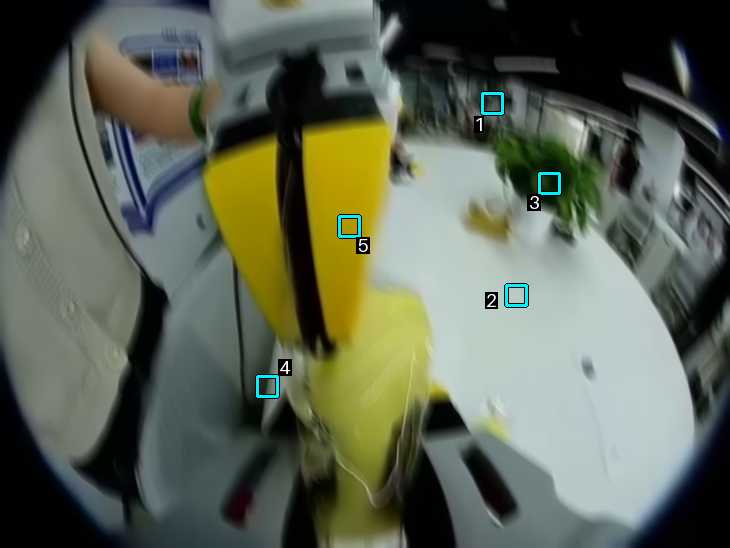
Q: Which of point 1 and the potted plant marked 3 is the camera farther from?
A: point 1
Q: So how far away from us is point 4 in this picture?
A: 35.0 centimetres
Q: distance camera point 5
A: 4.4 centimetres
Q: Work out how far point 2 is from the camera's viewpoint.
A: 45.7 centimetres
